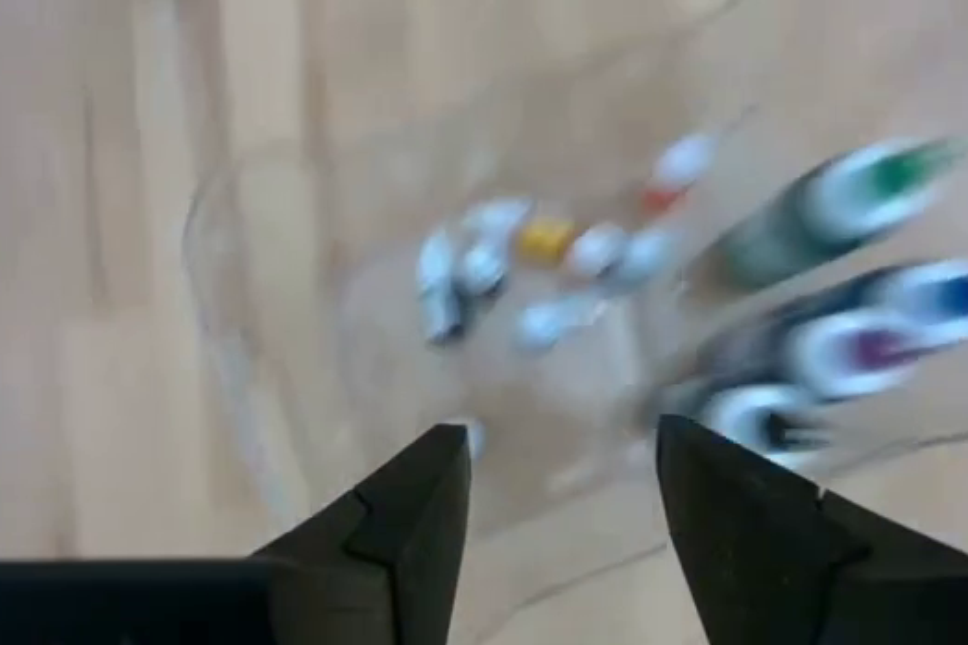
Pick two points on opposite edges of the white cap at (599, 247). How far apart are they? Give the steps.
True size ≈ 3.1 cm
Edges: (575, 272), (620, 227)
Size in the image = √((620 - 575)² + (272 - 227)²) = 64 px
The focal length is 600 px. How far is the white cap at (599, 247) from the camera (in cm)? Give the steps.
Depth = focal length · true size / size in the image = 600 · 3.1 / 64 = 29.1 cm
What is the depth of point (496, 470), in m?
0.281
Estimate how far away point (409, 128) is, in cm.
29.9
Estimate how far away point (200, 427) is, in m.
0.283
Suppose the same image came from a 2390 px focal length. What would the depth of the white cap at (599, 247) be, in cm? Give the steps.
Depth = focal length · true size / size in the image = 2390 · 3.1 / 64 = 115.8 cm
